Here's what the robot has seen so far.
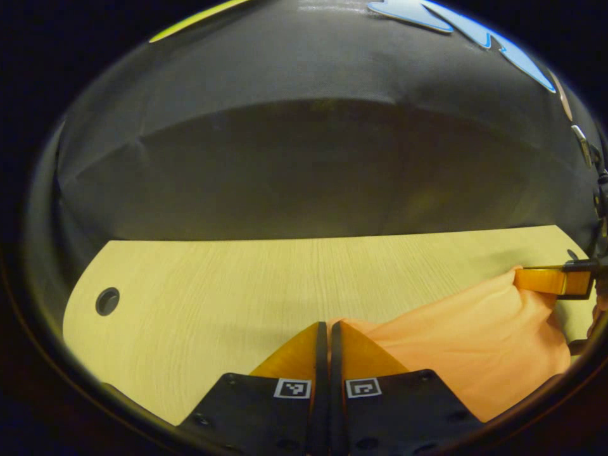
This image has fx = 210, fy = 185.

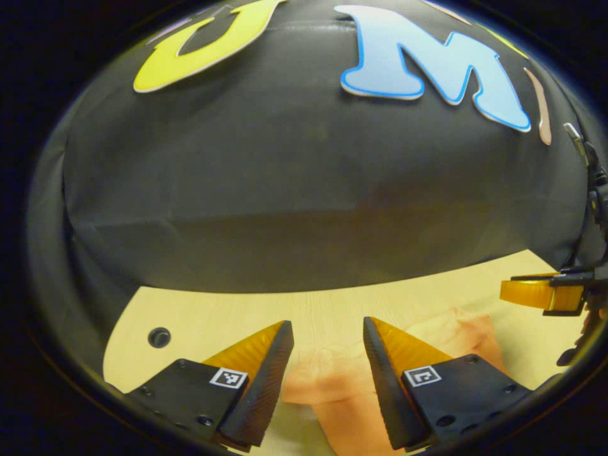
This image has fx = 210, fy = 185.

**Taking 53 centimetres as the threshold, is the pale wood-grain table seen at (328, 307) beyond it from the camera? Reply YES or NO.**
NO

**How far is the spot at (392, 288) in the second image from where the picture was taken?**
~35.7 centimetres

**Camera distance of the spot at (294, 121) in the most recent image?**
~24.4 centimetres

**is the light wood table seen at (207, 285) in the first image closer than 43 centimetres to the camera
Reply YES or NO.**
YES

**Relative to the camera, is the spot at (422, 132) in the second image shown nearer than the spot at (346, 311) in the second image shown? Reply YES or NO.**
YES

